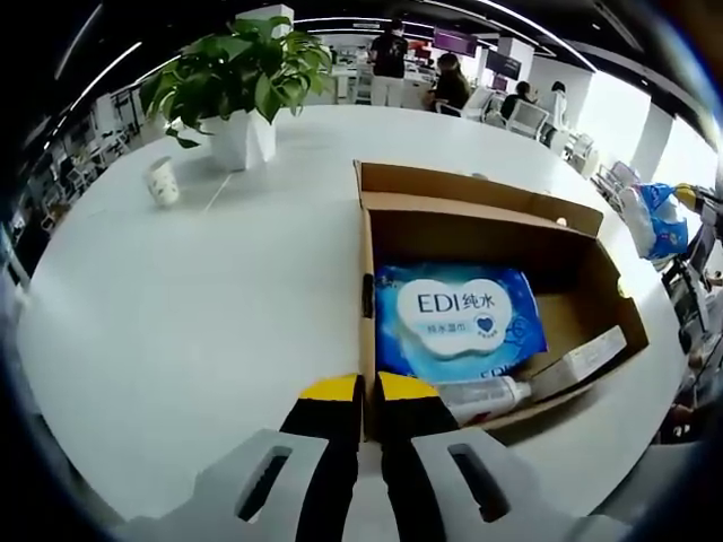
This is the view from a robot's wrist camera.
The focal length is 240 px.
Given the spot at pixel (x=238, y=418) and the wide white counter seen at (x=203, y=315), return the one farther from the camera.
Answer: That would be the wide white counter seen at (x=203, y=315).
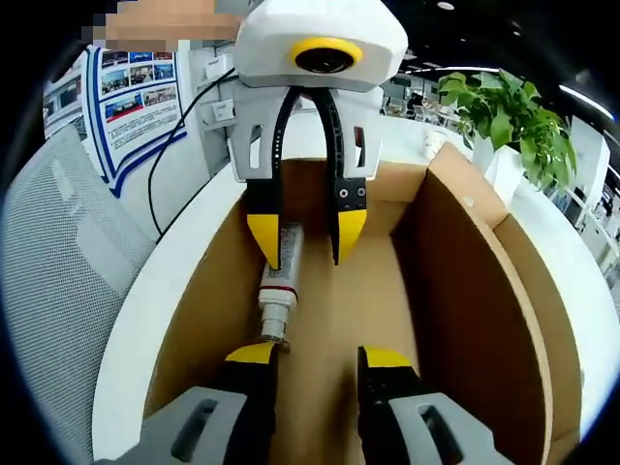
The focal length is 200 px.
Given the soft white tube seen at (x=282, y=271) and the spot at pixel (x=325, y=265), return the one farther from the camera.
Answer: That would be the spot at pixel (x=325, y=265).
